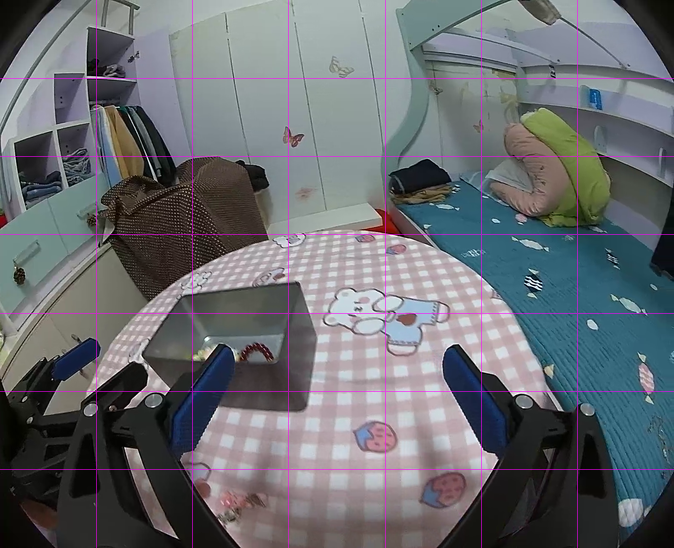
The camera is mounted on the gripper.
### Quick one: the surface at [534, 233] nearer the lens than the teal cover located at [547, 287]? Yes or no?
No

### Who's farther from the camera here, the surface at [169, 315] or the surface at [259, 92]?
The surface at [259, 92]

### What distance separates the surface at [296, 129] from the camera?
Approximately 132 cm

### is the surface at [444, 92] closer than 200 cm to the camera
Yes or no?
Yes

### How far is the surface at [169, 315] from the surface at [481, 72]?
Approximately 201 cm

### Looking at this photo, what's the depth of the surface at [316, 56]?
Approximately 109 cm

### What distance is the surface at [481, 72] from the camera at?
Approximately 113 cm

